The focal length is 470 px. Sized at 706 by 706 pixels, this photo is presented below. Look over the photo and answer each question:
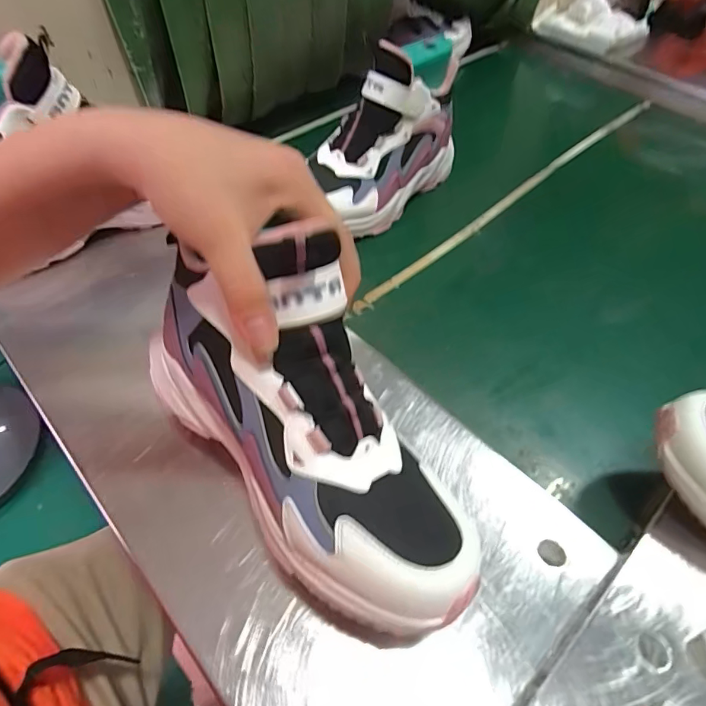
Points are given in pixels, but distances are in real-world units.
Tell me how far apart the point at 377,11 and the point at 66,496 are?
3.895ft

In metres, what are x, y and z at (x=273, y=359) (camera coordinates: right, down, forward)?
(-0.041, 0.004, 0.242)

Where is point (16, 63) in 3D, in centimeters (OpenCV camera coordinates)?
(-25.5, -21.9, 37.0)

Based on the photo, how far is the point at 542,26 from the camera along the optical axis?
919 mm

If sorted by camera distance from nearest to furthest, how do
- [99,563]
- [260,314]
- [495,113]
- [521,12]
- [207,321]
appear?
[260,314] < [207,321] < [99,563] < [521,12] < [495,113]

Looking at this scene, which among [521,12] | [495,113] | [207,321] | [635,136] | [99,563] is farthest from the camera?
[495,113]

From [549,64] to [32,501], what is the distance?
1.473 meters

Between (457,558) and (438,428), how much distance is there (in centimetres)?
15.1

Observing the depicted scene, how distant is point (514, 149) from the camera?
1.038 m

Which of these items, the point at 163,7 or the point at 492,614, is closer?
the point at 492,614

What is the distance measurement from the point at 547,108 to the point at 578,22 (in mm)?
144

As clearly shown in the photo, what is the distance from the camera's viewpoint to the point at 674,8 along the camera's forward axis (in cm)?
90.8

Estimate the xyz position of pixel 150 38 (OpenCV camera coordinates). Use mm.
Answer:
(-206, -319, 495)

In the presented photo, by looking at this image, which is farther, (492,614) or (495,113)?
(495,113)

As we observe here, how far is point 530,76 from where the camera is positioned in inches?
37.82

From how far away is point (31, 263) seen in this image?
27.9 cm

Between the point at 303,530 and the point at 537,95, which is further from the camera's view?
the point at 537,95

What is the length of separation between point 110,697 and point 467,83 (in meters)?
1.076

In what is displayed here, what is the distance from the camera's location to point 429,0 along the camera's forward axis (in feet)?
2.741

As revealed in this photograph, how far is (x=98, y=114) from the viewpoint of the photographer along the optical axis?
22.5cm

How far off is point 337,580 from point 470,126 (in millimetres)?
1000

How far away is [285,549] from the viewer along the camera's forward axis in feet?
0.830

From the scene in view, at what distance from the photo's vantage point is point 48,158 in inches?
9.27
